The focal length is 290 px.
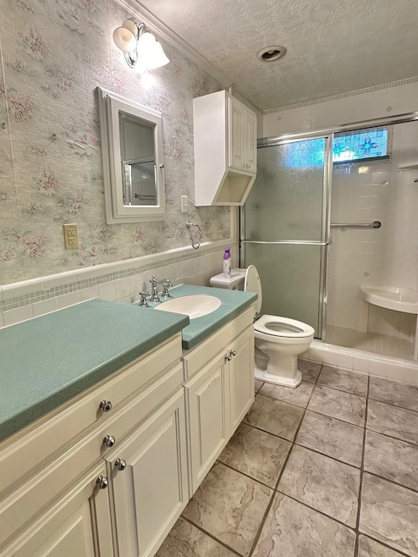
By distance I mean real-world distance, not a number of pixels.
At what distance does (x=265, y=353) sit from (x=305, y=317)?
0.66m

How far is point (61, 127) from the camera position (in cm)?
112

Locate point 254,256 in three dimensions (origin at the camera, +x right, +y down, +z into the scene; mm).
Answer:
(433, -235, 2909)

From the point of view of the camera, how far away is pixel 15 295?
1.04 metres

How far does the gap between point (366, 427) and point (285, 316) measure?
113 cm

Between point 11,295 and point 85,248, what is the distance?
1.22 feet

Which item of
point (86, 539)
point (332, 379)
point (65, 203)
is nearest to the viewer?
point (86, 539)

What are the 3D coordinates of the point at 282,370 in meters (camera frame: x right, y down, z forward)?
(0.54, 0.68, 2.35)

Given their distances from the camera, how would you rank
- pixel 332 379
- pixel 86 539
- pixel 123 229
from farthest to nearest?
pixel 332 379 → pixel 123 229 → pixel 86 539

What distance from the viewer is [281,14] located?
152 cm

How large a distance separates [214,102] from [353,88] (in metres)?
1.44

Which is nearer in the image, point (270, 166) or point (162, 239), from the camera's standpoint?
point (162, 239)

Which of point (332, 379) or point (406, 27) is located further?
point (332, 379)

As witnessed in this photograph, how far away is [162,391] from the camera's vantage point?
3.42 feet

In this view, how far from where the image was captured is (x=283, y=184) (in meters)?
2.71

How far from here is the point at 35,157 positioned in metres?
1.05

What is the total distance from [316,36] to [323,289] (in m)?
1.86

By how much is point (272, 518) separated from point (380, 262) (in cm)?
232

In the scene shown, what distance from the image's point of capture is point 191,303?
1.67 m

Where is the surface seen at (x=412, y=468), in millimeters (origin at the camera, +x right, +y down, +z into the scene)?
(1006, 937, 1640)

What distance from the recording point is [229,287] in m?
2.15

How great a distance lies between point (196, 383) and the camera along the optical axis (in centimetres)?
124

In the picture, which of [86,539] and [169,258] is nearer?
[86,539]
